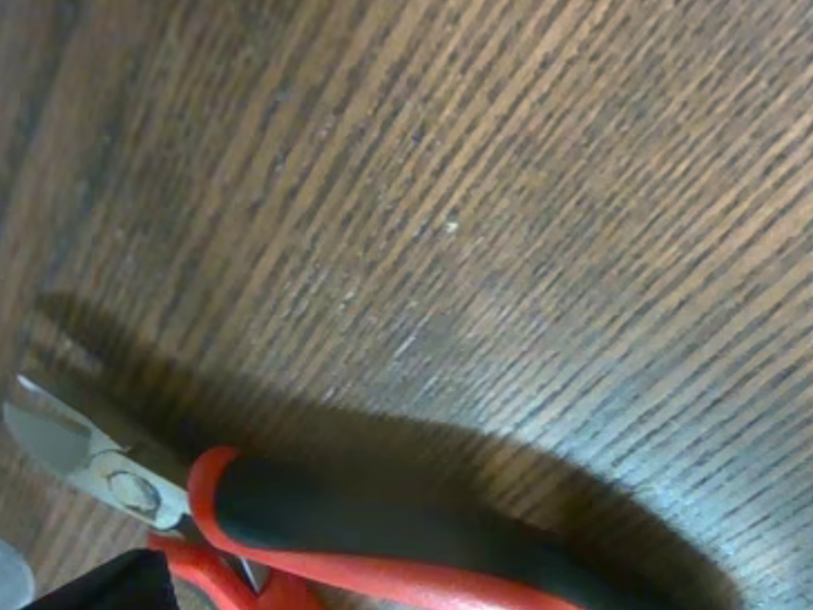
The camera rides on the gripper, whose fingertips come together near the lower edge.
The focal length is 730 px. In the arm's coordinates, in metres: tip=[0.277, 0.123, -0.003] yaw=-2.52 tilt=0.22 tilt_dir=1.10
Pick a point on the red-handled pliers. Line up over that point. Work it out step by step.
Red-handled pliers: at (409, 577)
Spot straight below the gripper: (512, 587)
Error right in the picture ≈ -0.013 m
Error up in the picture ≈ 0.003 m
Picture right, in the arm's axes = (cos(yaw), sin(yaw)) = (cos(-2.52), sin(-2.52)) = (-0.813, -0.582)
Picture up, in the arm's axes = (-sin(yaw), cos(yaw)) = (0.582, -0.813)
Move = error right · picture right + error up · picture up = -0.013 · (-0.813, -0.582) + 0.003 · (0.582, -0.813) = (0.012, 0.005) m
Goal = tip + move = (0.277, 0.123) + (0.012, 0.005) = (0.289, 0.128) m
Distance to move = √(0.012² + 0.005²) = 0.013 m
Lined up before moving (within 0.02 m)? 0.013 < 0.02, so yes
